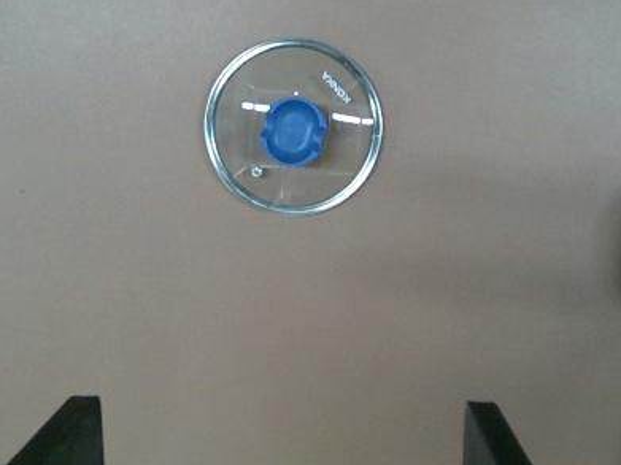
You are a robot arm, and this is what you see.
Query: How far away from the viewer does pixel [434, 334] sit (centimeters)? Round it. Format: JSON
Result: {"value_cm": 65}
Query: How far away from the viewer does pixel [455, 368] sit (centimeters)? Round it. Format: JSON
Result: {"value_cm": 66}
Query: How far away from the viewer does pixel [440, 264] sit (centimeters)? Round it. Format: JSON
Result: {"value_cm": 63}
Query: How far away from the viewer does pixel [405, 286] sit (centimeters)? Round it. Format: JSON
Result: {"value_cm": 64}
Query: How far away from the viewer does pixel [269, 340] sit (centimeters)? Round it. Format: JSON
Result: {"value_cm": 65}
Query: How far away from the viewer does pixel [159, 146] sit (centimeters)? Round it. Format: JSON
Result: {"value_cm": 60}
